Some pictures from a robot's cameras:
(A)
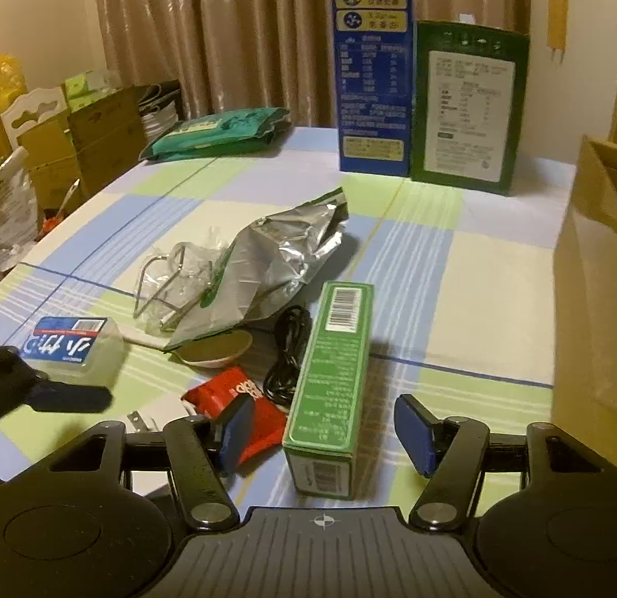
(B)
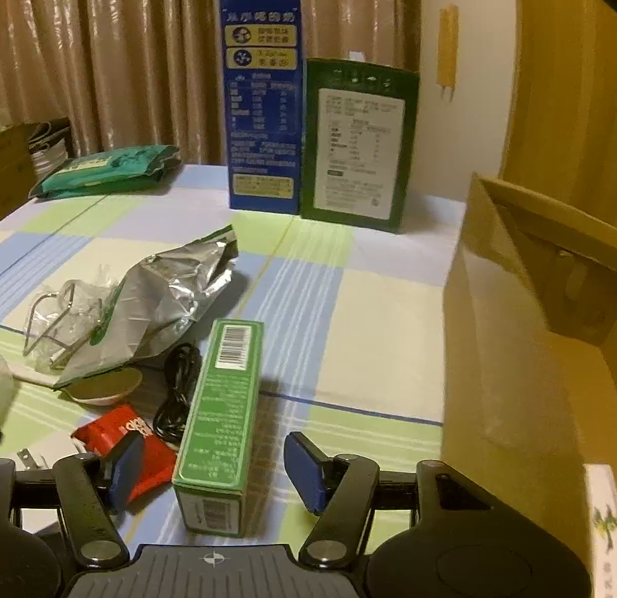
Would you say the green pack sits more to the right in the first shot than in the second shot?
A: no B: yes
B
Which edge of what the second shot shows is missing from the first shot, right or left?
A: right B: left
A
